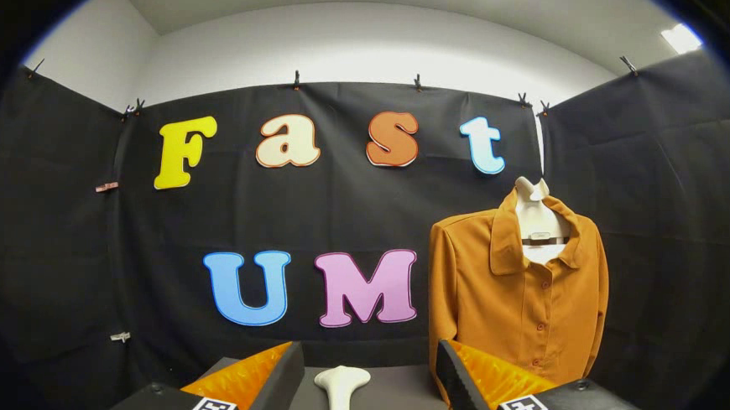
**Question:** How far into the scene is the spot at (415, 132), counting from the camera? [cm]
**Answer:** It's 103.0 centimetres away.

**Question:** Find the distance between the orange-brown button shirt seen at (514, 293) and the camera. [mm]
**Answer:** Its depth is about 406 millimetres.

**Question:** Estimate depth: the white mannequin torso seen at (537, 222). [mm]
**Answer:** It's roughly 448 millimetres from the lens.

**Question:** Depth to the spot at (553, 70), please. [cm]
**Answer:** Its depth is about 123.1 centimetres.

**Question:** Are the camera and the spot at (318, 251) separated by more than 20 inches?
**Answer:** yes

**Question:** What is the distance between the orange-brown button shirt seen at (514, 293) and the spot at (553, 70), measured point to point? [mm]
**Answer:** I'd say 1722 millimetres.

